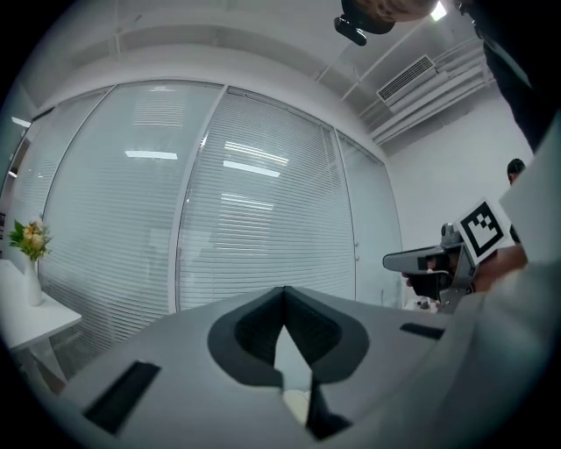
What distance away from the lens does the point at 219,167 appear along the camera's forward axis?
1.733 ft

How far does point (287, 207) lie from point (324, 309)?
60.9cm

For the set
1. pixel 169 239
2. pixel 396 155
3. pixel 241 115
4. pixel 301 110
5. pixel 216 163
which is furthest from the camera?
pixel 396 155

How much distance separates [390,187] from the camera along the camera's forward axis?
136.6cm

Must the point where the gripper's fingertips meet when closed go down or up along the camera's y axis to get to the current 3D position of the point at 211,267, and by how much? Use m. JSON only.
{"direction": "down", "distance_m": 0.118}

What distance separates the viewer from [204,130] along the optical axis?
50.1cm

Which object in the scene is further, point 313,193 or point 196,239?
point 313,193

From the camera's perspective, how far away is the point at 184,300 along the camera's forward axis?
406mm

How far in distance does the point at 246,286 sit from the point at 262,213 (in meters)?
0.33

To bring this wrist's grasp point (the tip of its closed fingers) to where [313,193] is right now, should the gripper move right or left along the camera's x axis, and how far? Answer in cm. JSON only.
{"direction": "right", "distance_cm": 18.0}

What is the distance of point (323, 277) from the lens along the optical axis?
2.305ft

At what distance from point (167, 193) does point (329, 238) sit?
83.2 centimetres

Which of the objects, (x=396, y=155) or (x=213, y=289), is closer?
(x=213, y=289)

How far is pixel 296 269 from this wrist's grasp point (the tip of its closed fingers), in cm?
55.8

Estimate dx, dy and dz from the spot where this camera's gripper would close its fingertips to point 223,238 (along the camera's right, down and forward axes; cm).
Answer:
(-23.9, 0.5, 39.7)

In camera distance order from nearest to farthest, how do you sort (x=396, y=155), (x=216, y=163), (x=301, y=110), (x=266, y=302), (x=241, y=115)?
(x=266, y=302)
(x=216, y=163)
(x=241, y=115)
(x=301, y=110)
(x=396, y=155)

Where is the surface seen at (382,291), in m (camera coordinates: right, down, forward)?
(0.956, 0.635, 0.989)

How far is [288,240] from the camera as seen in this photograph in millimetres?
638

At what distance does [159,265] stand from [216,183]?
0.39 m

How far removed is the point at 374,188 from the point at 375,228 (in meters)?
0.41

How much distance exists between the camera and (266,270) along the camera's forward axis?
0.57 meters

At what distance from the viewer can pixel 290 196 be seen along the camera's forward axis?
2.214 ft

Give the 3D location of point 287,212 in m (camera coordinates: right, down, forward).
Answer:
(0.034, -0.059, 0.657)

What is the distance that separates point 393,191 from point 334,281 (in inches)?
60.01

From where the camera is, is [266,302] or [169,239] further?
[169,239]

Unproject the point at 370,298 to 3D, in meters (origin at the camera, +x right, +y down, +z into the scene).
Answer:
(0.734, 0.612, 0.885)

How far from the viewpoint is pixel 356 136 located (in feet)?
3.74
